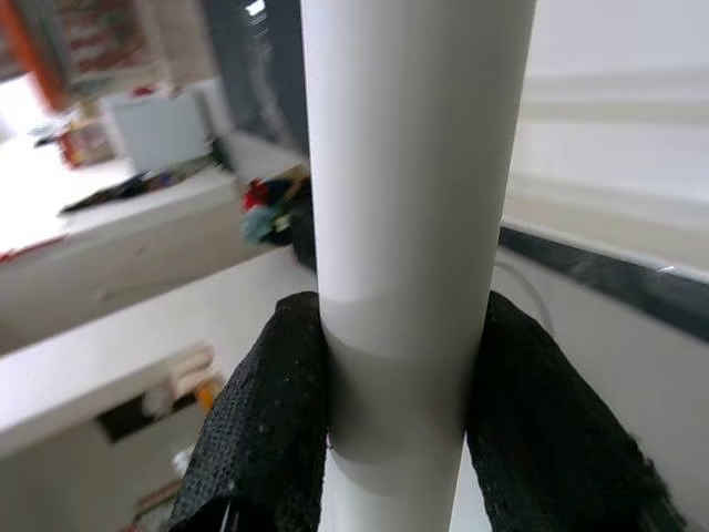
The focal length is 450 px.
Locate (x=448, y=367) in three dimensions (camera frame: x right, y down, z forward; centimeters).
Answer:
(1.5, 1.7, 7.3)

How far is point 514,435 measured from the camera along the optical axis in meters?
0.06

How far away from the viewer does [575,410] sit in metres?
0.06

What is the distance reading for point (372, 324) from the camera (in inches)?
2.72

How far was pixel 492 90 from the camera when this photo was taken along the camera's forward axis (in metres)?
0.06

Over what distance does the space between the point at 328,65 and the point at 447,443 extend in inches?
2.61

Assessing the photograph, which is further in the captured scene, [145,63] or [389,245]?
[145,63]

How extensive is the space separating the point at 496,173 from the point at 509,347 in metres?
0.03

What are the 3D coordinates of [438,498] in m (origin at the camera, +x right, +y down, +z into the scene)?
(0.016, 0.047, 0.090)

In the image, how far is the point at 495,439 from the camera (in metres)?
0.07

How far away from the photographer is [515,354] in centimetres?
7.0

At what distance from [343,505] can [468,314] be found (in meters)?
0.06

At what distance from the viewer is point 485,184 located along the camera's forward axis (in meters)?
0.06

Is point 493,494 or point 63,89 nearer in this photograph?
point 493,494

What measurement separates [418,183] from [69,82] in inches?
41.12

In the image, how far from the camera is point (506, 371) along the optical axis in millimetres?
69

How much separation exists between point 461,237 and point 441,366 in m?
0.02

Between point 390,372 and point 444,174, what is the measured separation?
3.2 cm

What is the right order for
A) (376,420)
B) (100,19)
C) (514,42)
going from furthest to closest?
1. (100,19)
2. (376,420)
3. (514,42)

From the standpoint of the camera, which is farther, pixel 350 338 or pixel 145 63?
pixel 145 63

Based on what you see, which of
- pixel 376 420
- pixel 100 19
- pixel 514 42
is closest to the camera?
pixel 514 42

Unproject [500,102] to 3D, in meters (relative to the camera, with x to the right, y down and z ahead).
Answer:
(0.019, -0.021, 0.059)

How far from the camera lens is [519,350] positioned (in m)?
0.07
